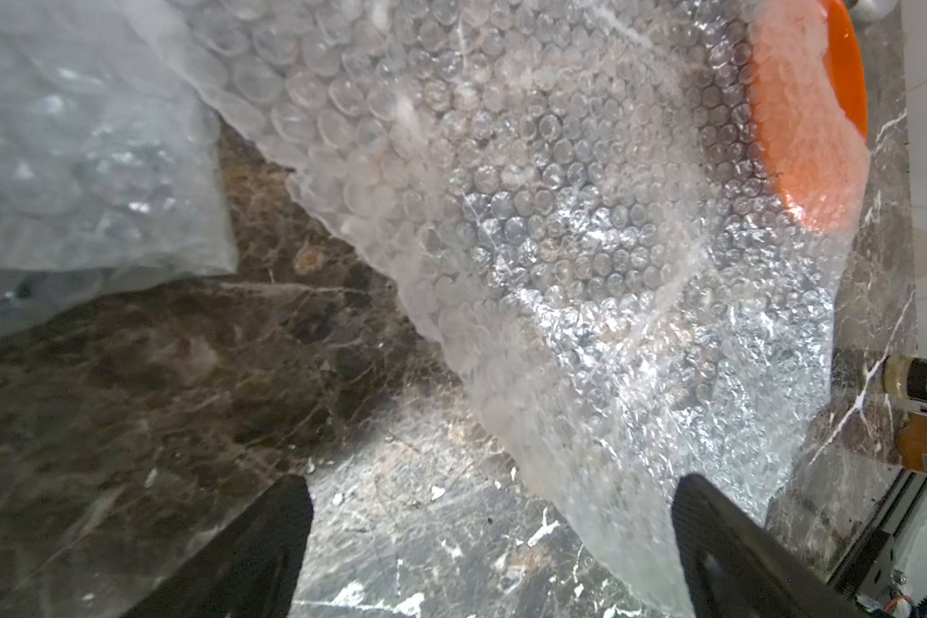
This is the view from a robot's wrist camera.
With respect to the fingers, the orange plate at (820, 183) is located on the right.
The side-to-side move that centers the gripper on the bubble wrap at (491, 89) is 0.1 cm right.
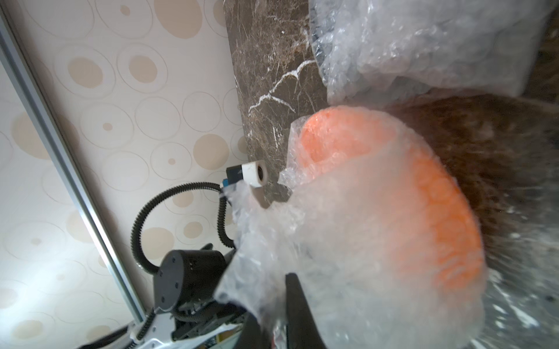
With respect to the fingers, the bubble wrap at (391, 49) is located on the right.
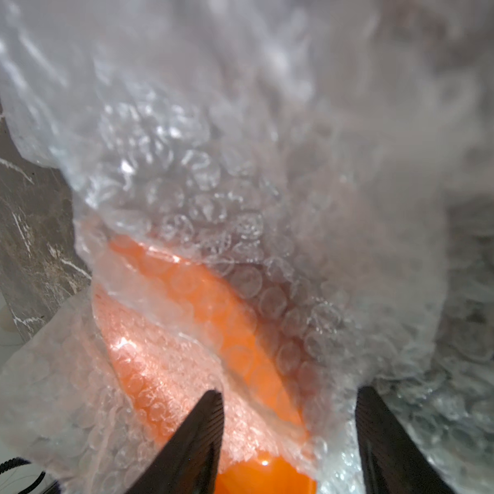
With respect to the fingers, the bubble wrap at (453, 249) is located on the right.
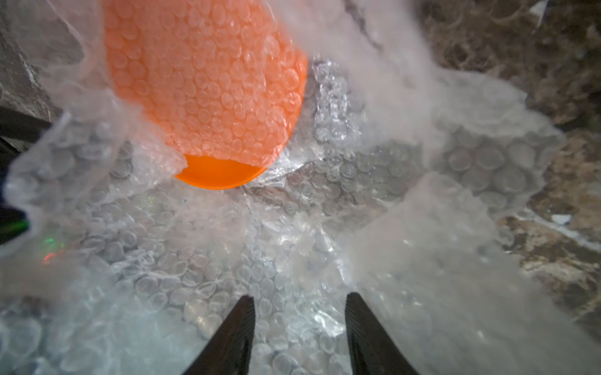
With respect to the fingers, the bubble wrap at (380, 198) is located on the right.
